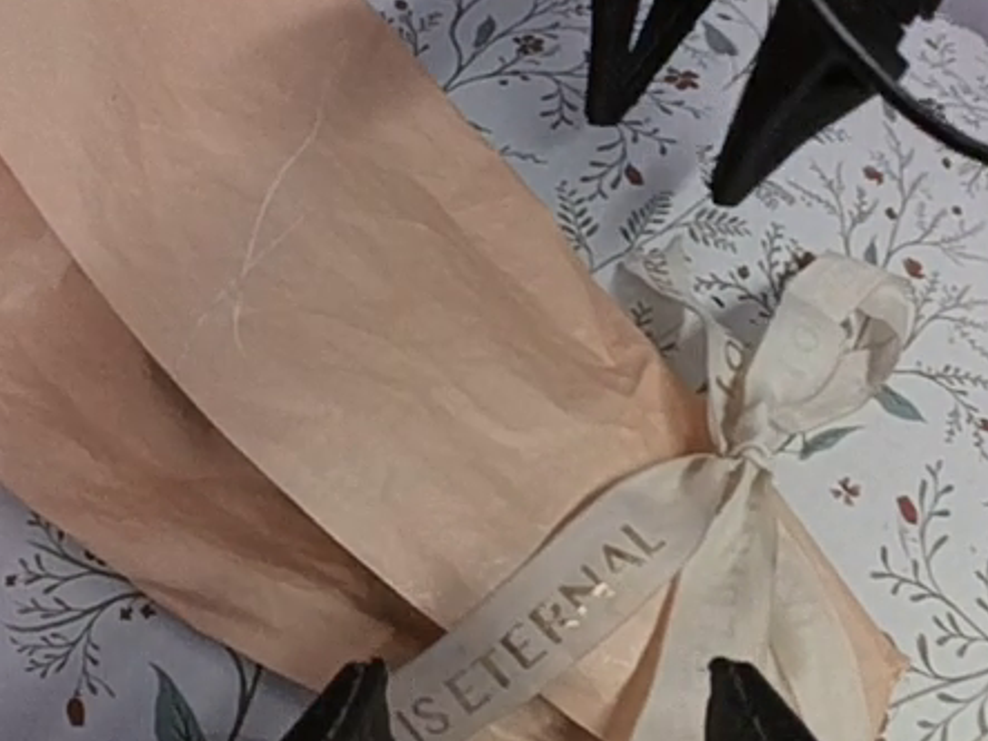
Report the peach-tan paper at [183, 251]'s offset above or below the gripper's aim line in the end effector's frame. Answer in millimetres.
29 up

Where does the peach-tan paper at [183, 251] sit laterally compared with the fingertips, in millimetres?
87 left

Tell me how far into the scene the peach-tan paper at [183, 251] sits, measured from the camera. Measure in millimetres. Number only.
167

